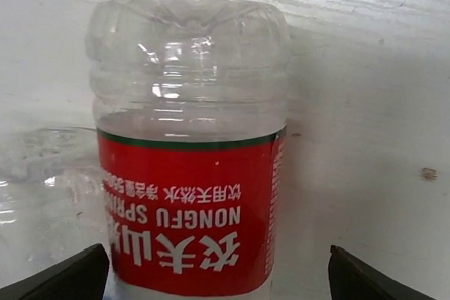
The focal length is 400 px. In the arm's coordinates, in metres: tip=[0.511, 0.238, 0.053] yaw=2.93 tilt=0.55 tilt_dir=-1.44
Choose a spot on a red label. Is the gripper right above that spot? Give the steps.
Red label: at (191, 206)
Spot straight below the gripper: (216, 254)
Error right in the picture ≈ -0.001 m
Error up in the picture ≈ 0.028 m
Picture right, in the arm's axes = (cos(yaw), sin(yaw)) = (cos(2.93), sin(2.93)) = (-0.978, 0.210)
Picture up, in the arm's axes = (-sin(yaw), cos(yaw)) = (-0.210, -0.978)
Move = error right · picture right + error up · picture up = -0.001 · (-0.978, 0.210) + 0.028 · (-0.210, -0.978) = (-0.005, -0.028) m
New position = tip + move = (0.511, 0.238) + (-0.005, -0.028) = (0.506, 0.210) m
Distance to move = √((-0.005)² + (-0.028)²) = 0.028 m
Lined up (within 0.02 m)? 0.028 ≥ 0.02, so no
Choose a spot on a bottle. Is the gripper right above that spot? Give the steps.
Bottle: at (189, 75)
Spot straight below the gripper: (216, 254)
Error right in the picture ≈ -0.002 m
Error up in the picture ≈ 0.065 m
Picture right, in the arm's axes = (cos(yaw), sin(yaw)) = (cos(2.93), sin(2.93)) = (-0.978, 0.210)
Picture up, in the arm's axes = (-sin(yaw), cos(yaw)) = (-0.210, -0.978)
Move = error right · picture right + error up · picture up = -0.002 · (-0.978, 0.210) + 0.065 · (-0.210, -0.978) = (-0.012, -0.064) m
New position = tip + move = (0.511, 0.238) + (-0.012, -0.064) = (0.499, 0.174) m
Distance to move = √((-0.012)² + (-0.064)²) = 0.065 m
Lined up (within 0.02 m)? 0.065 ≥ 0.02, so no
